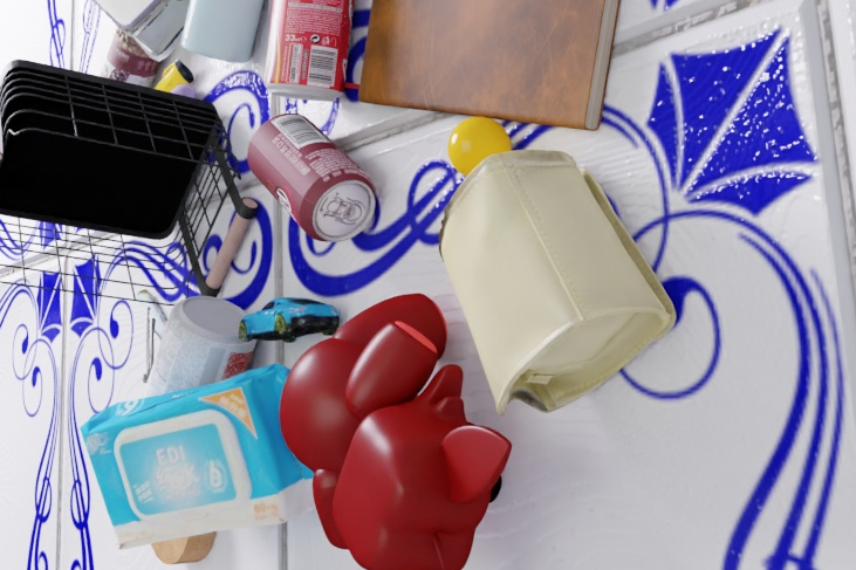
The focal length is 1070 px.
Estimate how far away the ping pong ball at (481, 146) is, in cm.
68.6
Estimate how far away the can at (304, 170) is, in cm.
82.8
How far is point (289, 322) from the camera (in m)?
0.83
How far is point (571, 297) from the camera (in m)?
0.57
